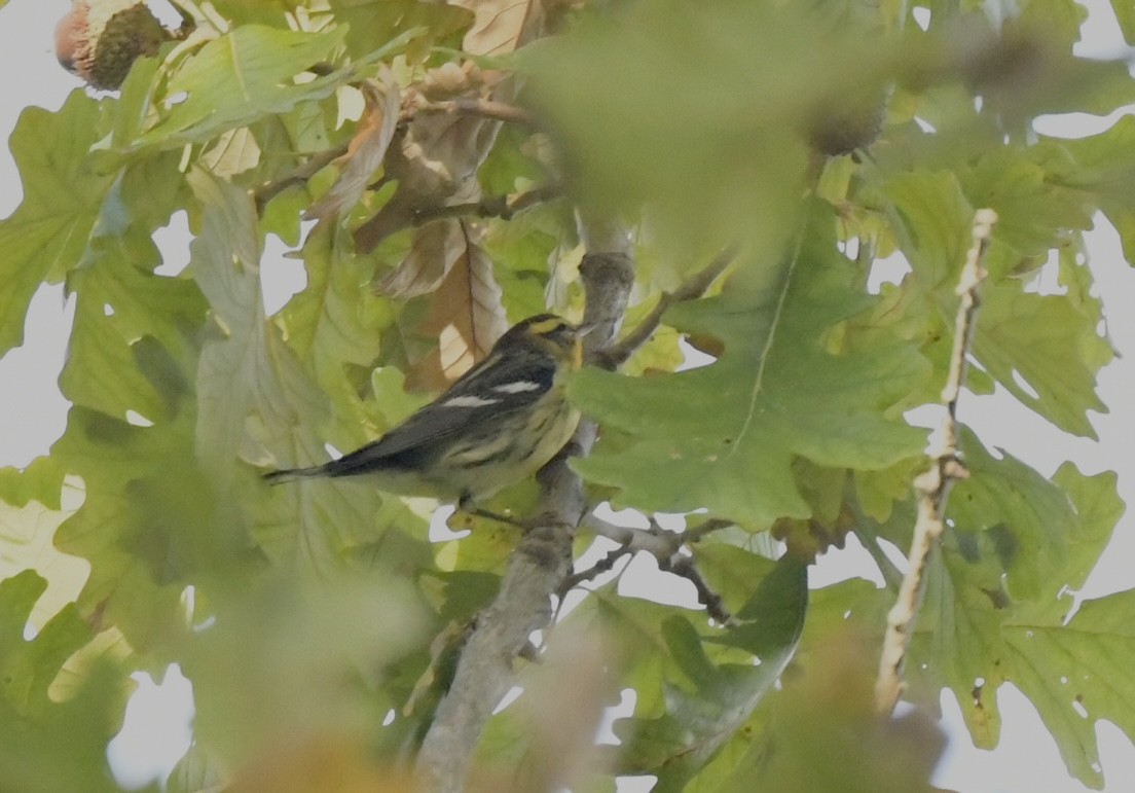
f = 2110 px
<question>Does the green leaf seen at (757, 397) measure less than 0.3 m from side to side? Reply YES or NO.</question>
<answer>YES</answer>
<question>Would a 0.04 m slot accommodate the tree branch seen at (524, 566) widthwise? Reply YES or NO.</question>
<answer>YES</answer>
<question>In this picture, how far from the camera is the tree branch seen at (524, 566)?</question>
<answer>0.783 m</answer>
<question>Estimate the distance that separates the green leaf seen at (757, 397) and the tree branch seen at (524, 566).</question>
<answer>0.109 m</answer>
